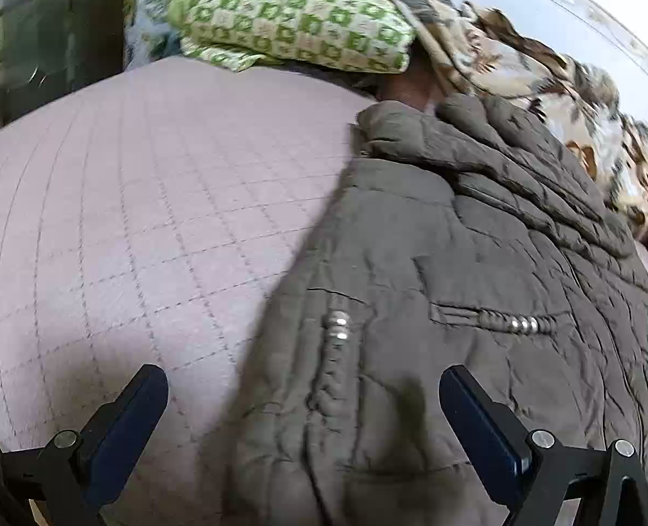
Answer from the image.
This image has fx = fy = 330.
Pixel (220, 507): more than 5.4 cm from the lens or not?
=> Yes.
Tell me the distance from the viewpoint to pixel (429, 34). Round it. Use a full sentence.
=> The camera depth at pixel (429, 34) is 52 cm.
what is distance of pixel (499, 364) to the camera
Round it. Use a full sentence.
=> Judging by eye, pixel (499, 364) is 16 cm from the camera.
Estimate the distance that separates pixel (331, 320) and pixel (101, 155). Round it. Use a full sentence.
=> distance from pixel (331, 320) to pixel (101, 155) is roughly 28 cm
10 cm: is pixel (331, 320) farther than that from the camera?
=> Yes.
